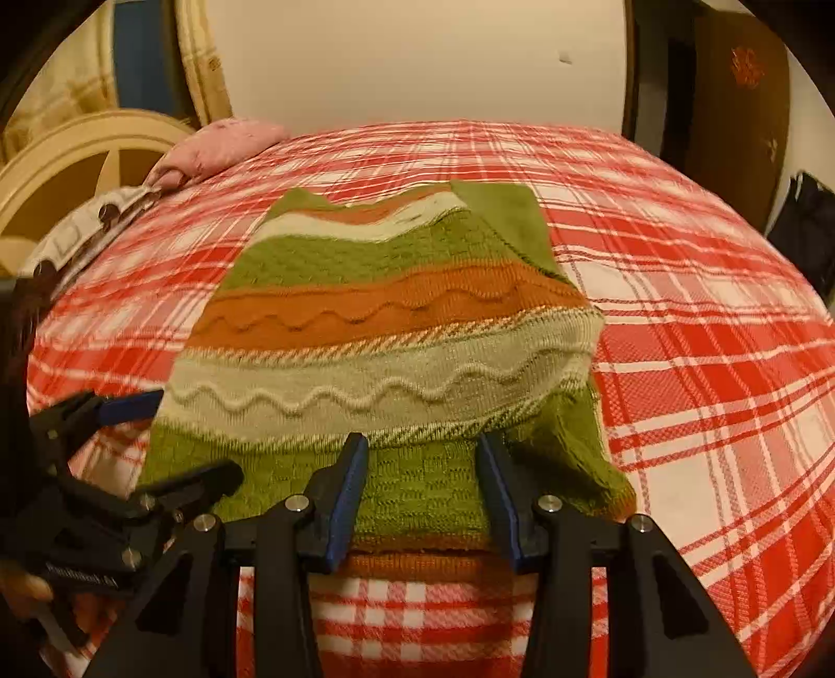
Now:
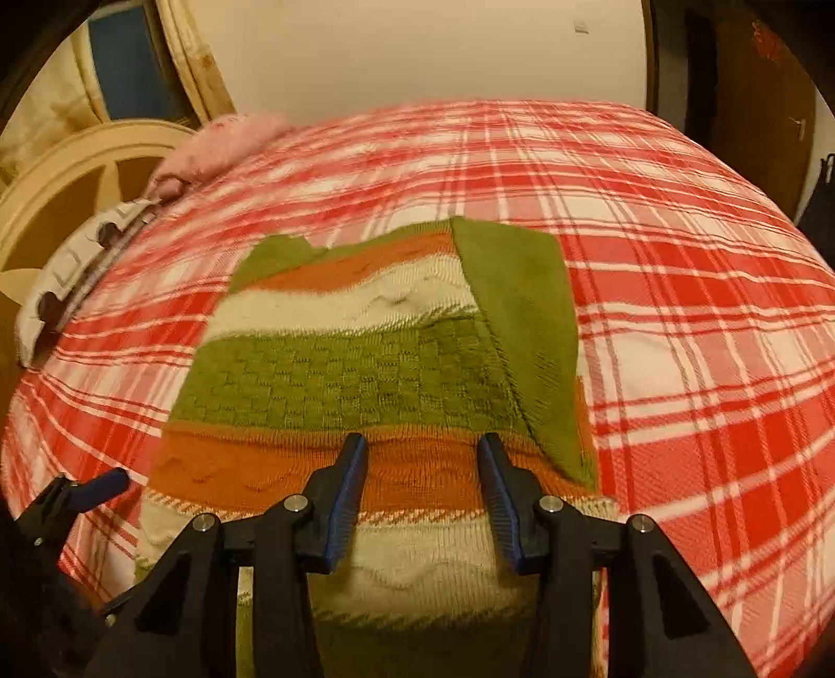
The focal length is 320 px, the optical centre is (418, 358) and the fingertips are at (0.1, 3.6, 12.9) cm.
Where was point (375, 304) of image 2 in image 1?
[397, 224]
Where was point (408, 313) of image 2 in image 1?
[425, 222]
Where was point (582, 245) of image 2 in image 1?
[550, 214]
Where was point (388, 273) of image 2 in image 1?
[406, 208]
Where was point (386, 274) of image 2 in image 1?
[405, 209]
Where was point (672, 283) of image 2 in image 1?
[623, 241]
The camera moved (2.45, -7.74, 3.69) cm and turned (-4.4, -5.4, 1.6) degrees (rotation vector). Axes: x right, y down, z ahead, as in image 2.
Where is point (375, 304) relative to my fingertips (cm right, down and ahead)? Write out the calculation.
Same point in image 1: (397, 224)
Lens distortion: too large to triangulate
Depth ≈ 14.8 cm
Right of the camera = (x - centre x) · depth / focal length = (375 - 418) · 14.8 / 320 = -2.0 cm
Down from the camera = (y - centre y) · depth / focal length = (304 - 358) · 14.8 / 320 = -2.5 cm
From the fingertips = (right, down, depth) - fingertips = (-2.0, -2.5, 14.8) - (0.1, 3.6, 12.9) = (-2.1, -6.1, 1.9) cm
Between the fingers? no
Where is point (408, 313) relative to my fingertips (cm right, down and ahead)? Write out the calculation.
Same point in image 1: (425, 222)
Lens distortion: too large to triangulate
Depth ≈ 13.9 cm
Right of the camera = (x - centre x) · depth / focal length = (408 - 418) · 13.9 / 320 = -0.4 cm
Down from the camera = (y - centre y) · depth / focal length = (313 - 358) · 13.9 / 320 = -2.0 cm
From the fingertips = (right, down, depth) - fingertips = (-0.4, -2.0, 13.9) - (0.1, 3.6, 12.9) = (-0.5, -5.6, 1.0) cm
Between the fingers? no
